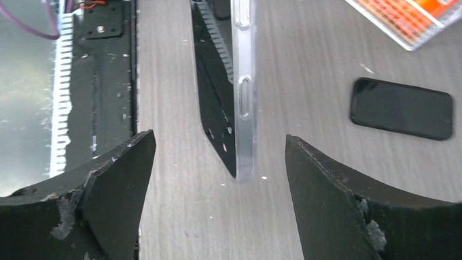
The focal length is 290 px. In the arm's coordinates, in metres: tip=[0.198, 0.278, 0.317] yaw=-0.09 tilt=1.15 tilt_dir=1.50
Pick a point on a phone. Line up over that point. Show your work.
Phone: at (395, 107)
Where the gripper would land: (218, 141)
Offset right in the picture ≈ 0.257 m
Offset up in the picture ≈ 0.094 m
Picture right, in the arm's axes = (cos(yaw), sin(yaw)) = (cos(-0.09), sin(-0.09)) = (0.996, -0.090)
Picture up, in the arm's axes = (-sin(yaw), cos(yaw)) = (0.090, 0.996)
Move = offset right × picture right + offset up × picture up = 0.257 × (0.996, -0.090) + 0.094 × (0.090, 0.996) = (0.264, 0.070) m
New position = tip + move = (0.198, 0.278) + (0.264, 0.070) = (0.462, 0.348) m
Distance to move = √(0.264² + 0.070²) = 0.273 m
Lined up before the move (within 0.02 m)? 0.273 ≥ 0.02, so no
